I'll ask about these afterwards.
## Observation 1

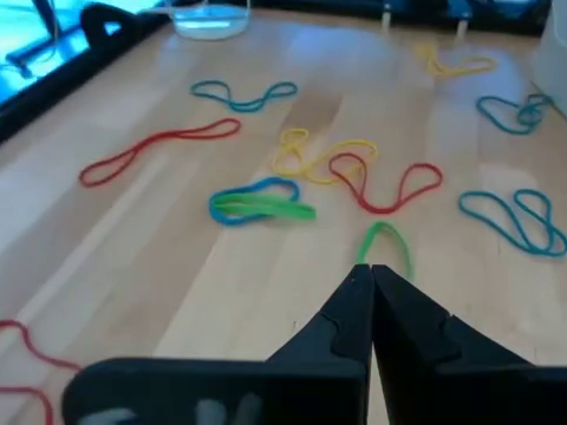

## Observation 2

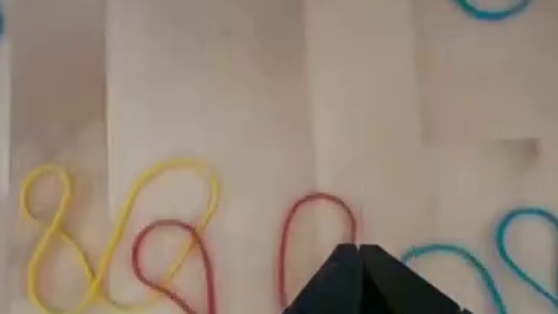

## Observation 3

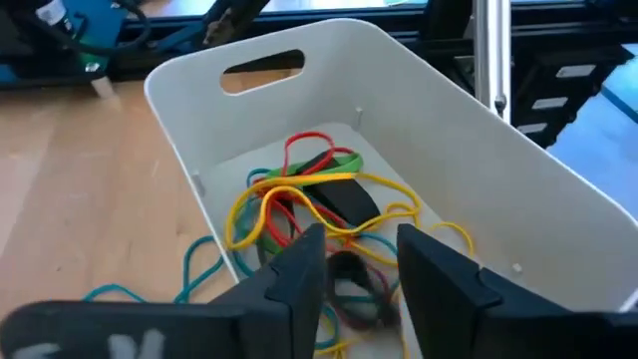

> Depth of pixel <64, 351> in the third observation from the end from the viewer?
about 229 millimetres
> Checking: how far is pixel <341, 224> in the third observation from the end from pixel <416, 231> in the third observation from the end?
about 55 millimetres
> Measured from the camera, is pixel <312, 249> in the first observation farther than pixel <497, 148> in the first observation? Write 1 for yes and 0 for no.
0
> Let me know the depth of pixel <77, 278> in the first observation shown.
about 265 millimetres
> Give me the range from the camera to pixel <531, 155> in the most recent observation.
about 133 millimetres
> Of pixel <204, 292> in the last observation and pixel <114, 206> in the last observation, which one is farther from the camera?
pixel <114, 206> in the last observation
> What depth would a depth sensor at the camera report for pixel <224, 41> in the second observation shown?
about 228 millimetres
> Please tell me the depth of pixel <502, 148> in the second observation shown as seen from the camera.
about 205 millimetres
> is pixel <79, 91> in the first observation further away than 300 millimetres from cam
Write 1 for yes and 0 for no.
1
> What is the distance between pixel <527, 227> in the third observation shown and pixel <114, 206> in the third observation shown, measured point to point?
about 231 millimetres
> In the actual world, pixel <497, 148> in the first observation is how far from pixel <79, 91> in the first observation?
about 442 millimetres
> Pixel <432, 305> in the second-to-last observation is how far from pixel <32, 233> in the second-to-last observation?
about 201 millimetres
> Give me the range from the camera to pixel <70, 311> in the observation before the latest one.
about 215 millimetres
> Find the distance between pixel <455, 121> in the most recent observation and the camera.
about 160 millimetres
